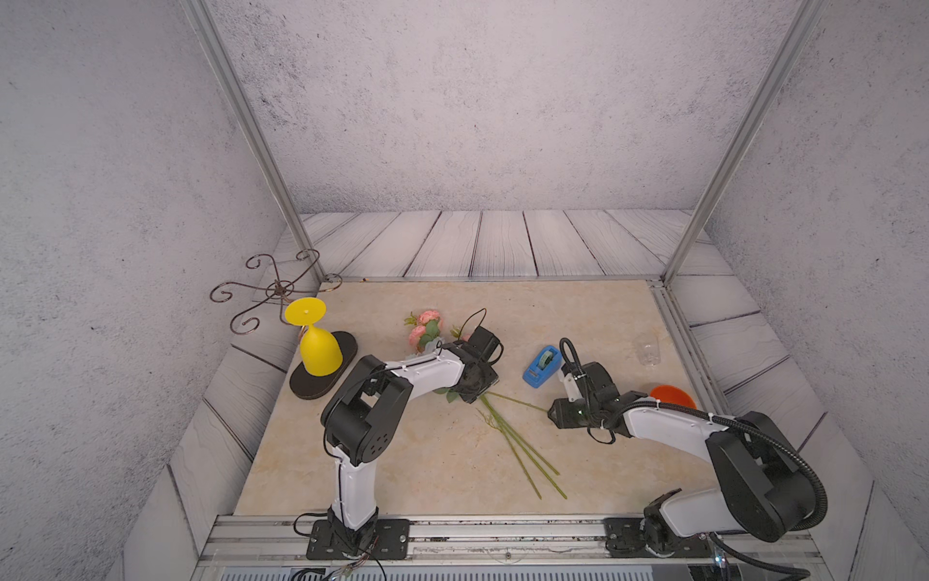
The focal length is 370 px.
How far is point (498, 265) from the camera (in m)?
1.235
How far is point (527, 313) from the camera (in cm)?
114.8
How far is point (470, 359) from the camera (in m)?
0.710
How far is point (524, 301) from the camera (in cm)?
117.8
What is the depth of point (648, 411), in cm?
60.4
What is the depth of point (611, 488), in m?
0.818
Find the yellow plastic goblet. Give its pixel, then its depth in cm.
(319, 352), 77.0 cm
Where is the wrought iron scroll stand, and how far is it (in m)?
(280, 289), 0.774 m
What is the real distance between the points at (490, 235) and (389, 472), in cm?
72.5
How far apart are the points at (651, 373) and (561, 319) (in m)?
0.291
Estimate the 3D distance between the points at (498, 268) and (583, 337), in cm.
36.6
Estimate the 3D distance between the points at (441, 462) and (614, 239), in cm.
84.0
